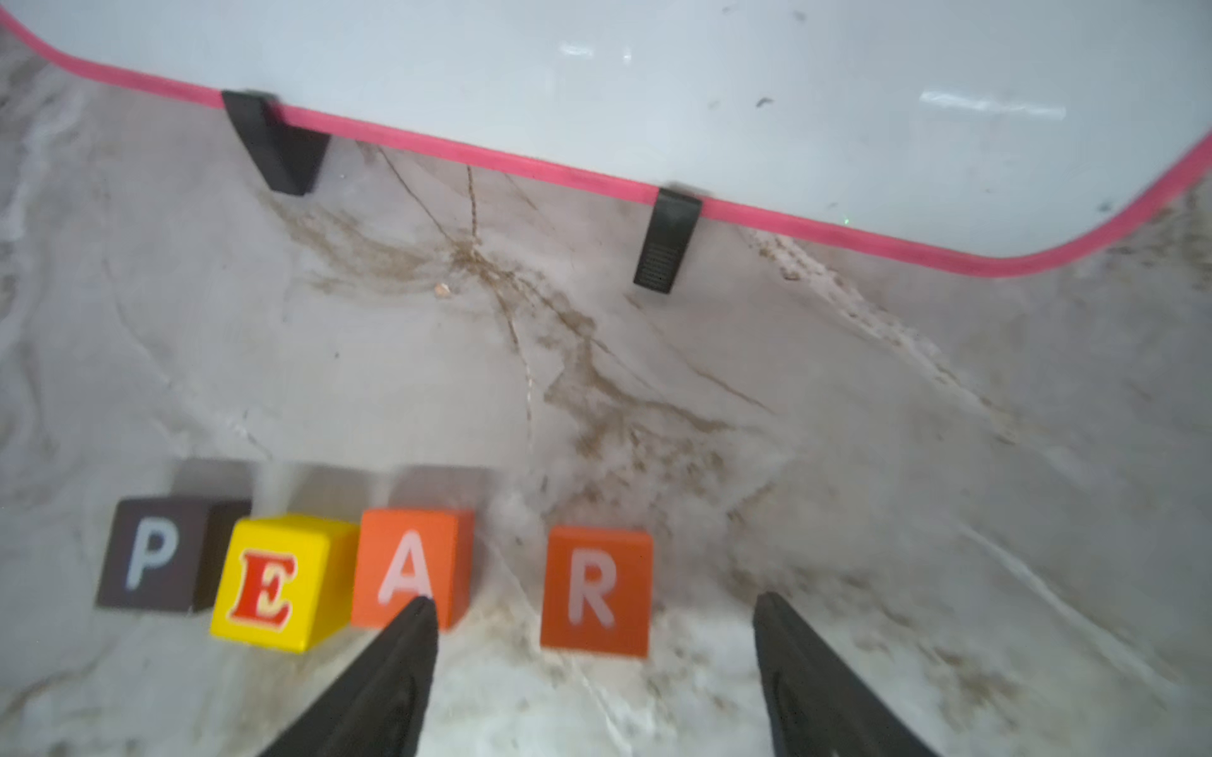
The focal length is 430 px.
<question>If you stood in front of the camera, facing it, which way, left or right, would you turn your head to look straight at the whiteboard at (969,127)?</question>
<answer>left</answer>
<question>Tapping the whiteboard at (969,127) on its left edge sends it which way, toward the centre or away from the centre of the image?</question>
<answer>away from the centre</answer>
